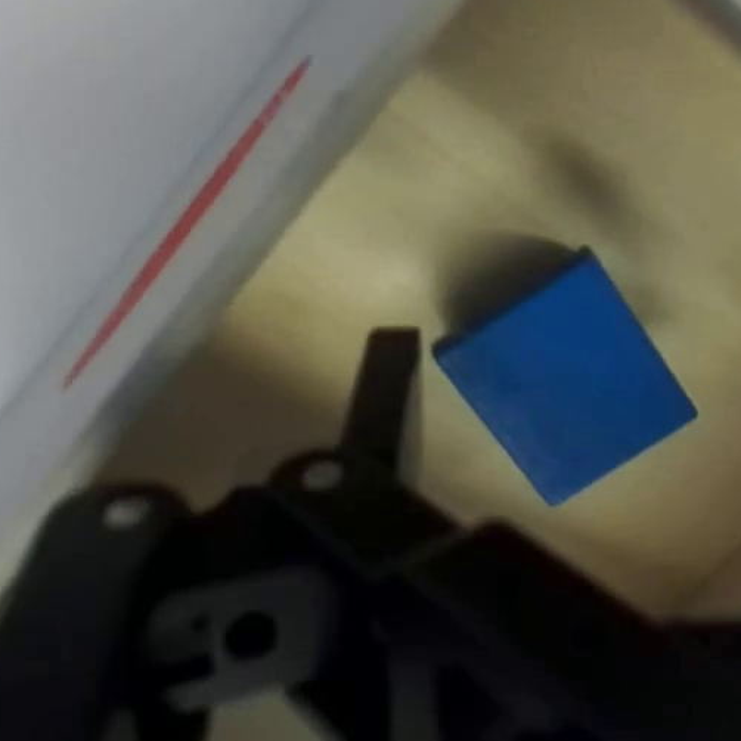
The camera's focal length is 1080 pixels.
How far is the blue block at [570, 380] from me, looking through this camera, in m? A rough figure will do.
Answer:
It's roughly 0.18 m from the lens.
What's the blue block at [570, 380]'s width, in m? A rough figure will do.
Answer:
Approximately 0.03 m.
